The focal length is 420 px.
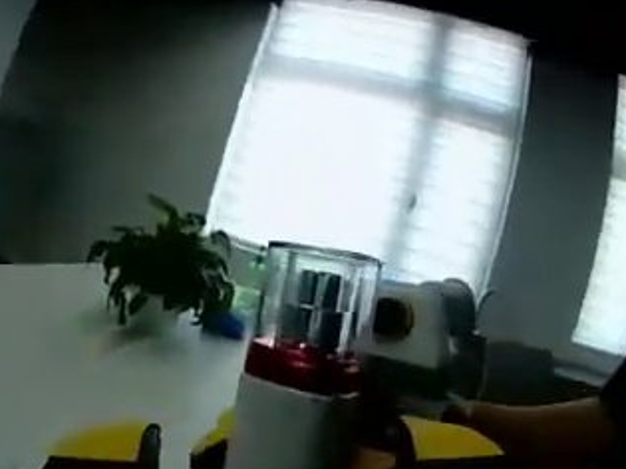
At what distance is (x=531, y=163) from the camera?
231.2 centimetres

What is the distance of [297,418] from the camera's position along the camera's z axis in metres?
0.132

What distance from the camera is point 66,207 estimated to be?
9.258ft

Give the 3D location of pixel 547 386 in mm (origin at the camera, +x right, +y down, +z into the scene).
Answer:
(1179, 745, 1761)

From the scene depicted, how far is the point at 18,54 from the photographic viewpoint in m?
3.034

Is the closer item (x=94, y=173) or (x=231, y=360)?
(x=231, y=360)

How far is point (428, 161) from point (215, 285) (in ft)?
5.972

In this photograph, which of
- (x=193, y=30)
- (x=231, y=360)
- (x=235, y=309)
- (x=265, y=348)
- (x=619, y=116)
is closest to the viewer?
(x=265, y=348)

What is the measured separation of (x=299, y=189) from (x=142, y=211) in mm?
1098

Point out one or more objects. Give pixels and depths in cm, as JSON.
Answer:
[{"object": "leafy potted plant", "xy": [165, 273], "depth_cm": 98.5}, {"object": "bottle", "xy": [293, 442], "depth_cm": 13.1}]

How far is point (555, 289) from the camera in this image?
2249 millimetres

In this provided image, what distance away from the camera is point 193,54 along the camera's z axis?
274.0 centimetres

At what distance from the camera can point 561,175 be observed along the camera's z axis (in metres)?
2.271

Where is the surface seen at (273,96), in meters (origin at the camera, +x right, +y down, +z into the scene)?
(-0.253, -0.911, 2.667)

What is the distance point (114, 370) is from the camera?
77.5 cm

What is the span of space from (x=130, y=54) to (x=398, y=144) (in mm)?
2124

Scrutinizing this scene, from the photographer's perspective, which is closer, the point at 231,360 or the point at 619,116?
the point at 231,360

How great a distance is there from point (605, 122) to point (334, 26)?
1.942 meters
